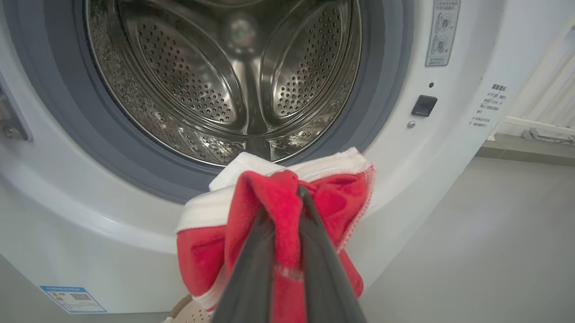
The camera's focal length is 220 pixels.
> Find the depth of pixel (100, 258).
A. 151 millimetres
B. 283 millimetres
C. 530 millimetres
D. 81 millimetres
B. 283 millimetres
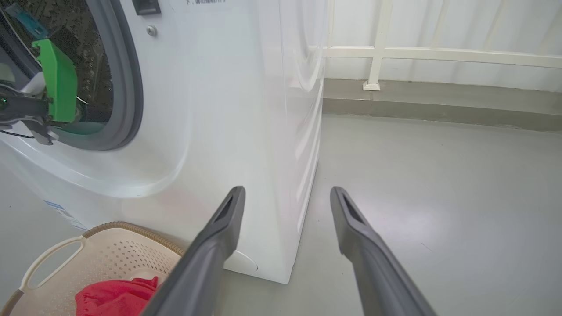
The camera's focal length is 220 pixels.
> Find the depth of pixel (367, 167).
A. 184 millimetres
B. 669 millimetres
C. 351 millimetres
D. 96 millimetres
B. 669 millimetres
